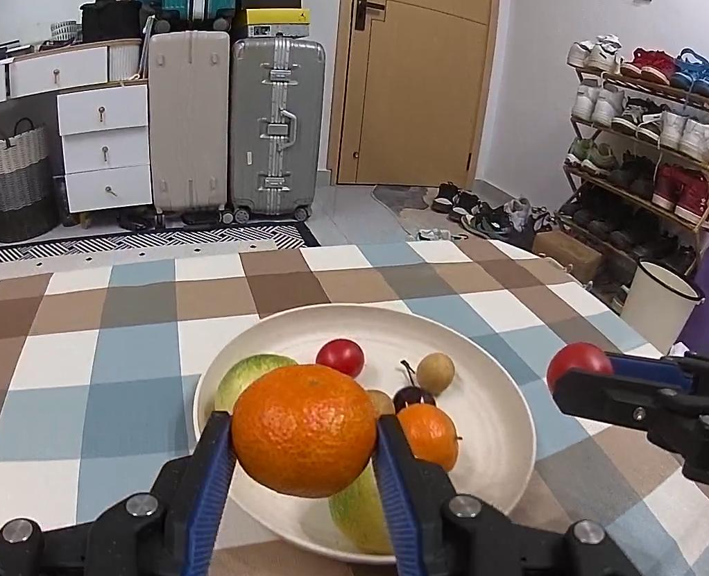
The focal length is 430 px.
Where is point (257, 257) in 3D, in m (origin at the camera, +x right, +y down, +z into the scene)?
(-0.097, -0.031, 0.416)

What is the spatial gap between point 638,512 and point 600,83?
1.69m

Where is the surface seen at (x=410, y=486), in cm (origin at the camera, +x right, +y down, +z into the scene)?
(1.3, 4.3, 8.6)

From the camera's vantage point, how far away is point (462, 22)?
1.98m

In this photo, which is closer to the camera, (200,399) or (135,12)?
(200,399)

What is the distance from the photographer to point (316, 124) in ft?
5.07

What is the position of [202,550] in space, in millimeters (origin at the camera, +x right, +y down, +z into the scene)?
(-29, 52, 69)

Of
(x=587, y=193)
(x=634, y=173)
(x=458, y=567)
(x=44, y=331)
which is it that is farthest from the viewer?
(x=587, y=193)

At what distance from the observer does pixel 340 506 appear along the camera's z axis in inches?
6.19

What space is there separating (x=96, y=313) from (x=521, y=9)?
2.53 meters

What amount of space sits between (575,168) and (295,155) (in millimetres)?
1133

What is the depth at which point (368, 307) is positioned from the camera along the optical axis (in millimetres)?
310

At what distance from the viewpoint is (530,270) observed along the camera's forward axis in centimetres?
48.9

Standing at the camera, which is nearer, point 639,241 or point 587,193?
point 639,241

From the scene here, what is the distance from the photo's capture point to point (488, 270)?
46.8 cm

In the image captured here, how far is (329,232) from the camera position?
166.8 centimetres

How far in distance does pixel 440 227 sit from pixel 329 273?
5.012 ft

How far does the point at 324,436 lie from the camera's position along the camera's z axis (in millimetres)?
97

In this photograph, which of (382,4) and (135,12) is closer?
(135,12)

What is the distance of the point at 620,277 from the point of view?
4.566 ft

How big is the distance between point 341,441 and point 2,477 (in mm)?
207

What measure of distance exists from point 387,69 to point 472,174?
84.8 cm

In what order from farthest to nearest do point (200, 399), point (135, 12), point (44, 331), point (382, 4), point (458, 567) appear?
point (382, 4) > point (135, 12) > point (44, 331) > point (200, 399) > point (458, 567)
